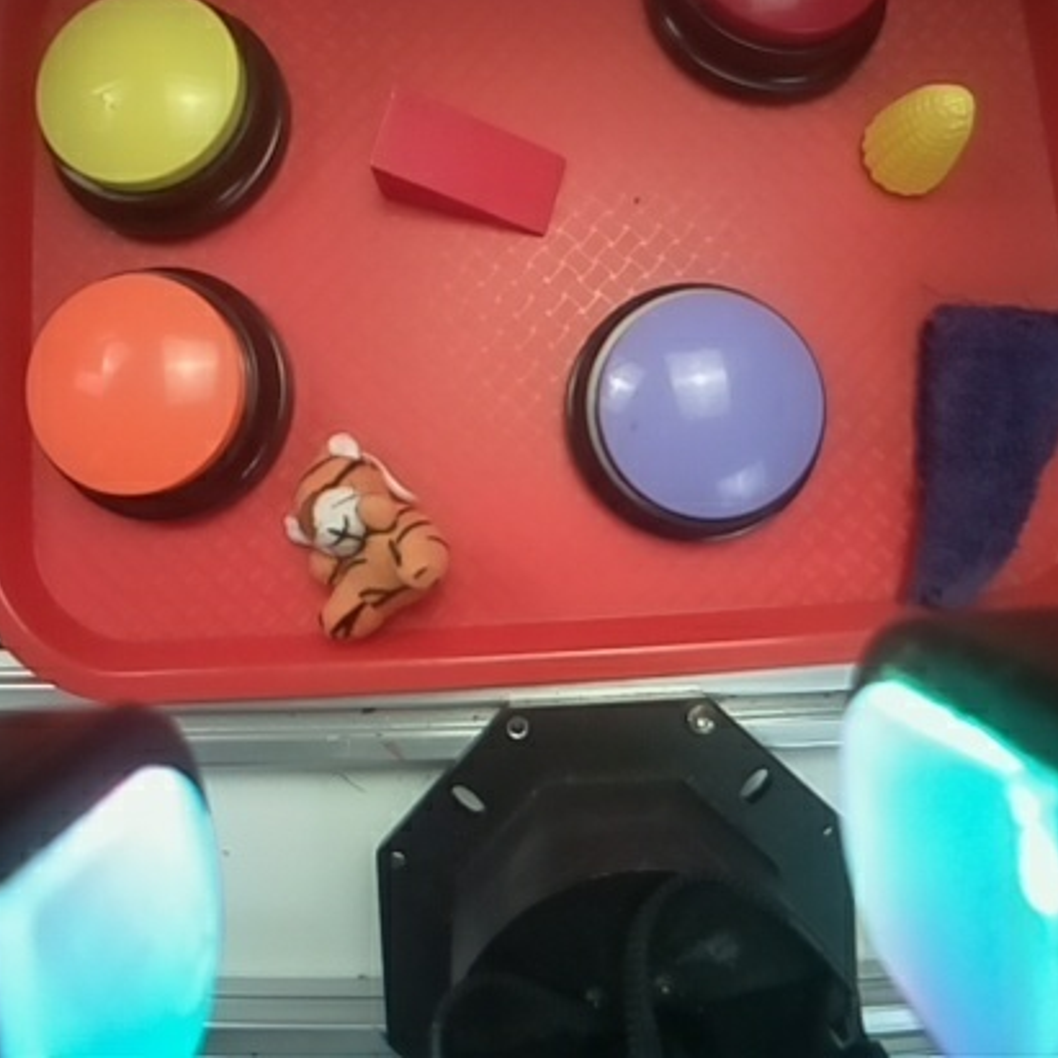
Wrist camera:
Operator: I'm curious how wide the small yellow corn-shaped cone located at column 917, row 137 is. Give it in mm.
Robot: Close to 42 millimetres.
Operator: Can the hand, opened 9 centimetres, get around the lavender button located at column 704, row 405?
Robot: yep
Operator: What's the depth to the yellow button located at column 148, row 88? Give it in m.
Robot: I'd say 0.270 metres.
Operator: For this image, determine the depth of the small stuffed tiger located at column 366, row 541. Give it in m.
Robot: Approximately 0.268 metres.
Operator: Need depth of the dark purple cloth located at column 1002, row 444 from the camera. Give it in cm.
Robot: Close to 28.6 centimetres.
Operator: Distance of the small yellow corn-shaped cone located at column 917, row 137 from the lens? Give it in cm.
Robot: Looks like 27.6 centimetres.
